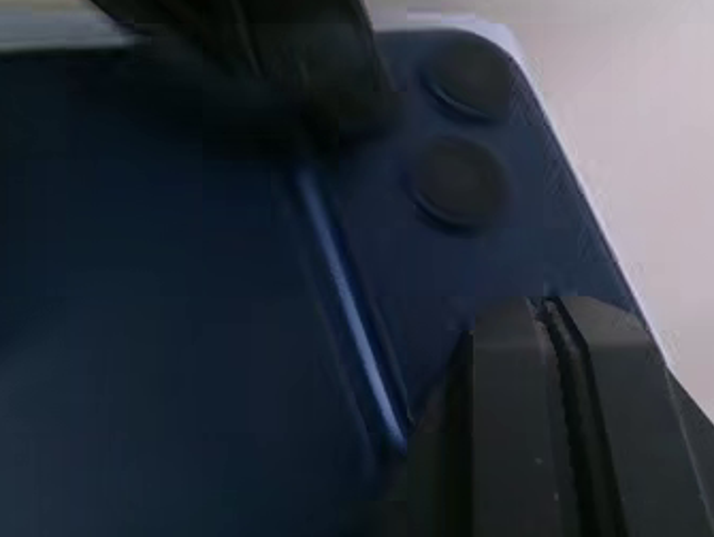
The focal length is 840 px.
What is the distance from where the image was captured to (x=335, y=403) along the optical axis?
0.101 metres

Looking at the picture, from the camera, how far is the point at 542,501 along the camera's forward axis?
60 millimetres

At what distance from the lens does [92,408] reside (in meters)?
0.094

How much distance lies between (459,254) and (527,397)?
0.045m

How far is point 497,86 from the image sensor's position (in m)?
0.129

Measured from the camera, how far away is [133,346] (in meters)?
0.098

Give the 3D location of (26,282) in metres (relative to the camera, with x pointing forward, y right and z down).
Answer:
(0.099, -0.036, 0.002)

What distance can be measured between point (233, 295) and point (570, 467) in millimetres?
52

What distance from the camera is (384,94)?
0.383 ft

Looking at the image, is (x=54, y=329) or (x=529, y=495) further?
(x=54, y=329)

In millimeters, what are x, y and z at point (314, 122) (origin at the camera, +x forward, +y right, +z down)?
(113, -5, -19)

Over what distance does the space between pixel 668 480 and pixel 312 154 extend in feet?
0.224

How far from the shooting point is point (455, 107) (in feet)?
0.406

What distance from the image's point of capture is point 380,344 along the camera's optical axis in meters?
0.105

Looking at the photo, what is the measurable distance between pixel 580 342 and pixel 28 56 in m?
0.079

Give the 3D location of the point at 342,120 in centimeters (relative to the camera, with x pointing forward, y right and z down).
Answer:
(11.3, -0.2, -2.0)

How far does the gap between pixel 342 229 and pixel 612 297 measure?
1.55 inches

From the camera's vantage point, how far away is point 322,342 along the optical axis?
0.104m

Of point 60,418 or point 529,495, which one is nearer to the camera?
point 529,495

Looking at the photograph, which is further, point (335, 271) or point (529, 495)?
point (335, 271)
